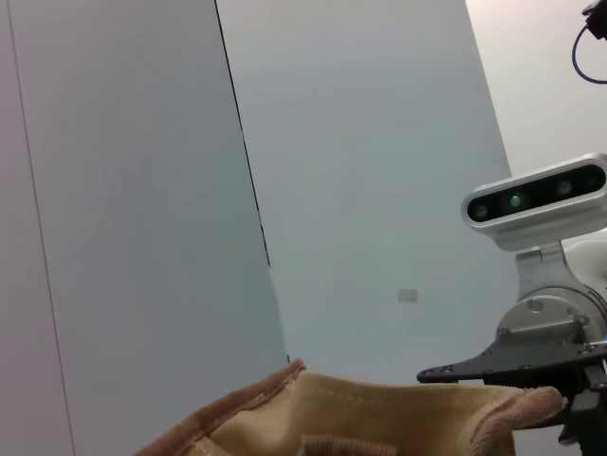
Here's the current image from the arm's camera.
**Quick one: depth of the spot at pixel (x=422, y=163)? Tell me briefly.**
Approximately 92.4 centimetres.

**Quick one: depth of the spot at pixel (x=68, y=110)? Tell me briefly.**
Approximately 59.1 centimetres.

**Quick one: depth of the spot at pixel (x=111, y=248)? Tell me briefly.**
Approximately 60.0 centimetres.

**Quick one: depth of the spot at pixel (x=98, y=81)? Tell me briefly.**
Approximately 64.0 centimetres.

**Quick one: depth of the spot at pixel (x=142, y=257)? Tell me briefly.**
Approximately 63.9 centimetres.

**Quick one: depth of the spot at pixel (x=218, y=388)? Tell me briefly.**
Approximately 71.3 centimetres.

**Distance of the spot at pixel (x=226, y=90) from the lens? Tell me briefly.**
Roughly 88.0 centimetres.

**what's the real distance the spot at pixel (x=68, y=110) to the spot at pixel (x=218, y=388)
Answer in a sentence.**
It's about 36.4 centimetres.

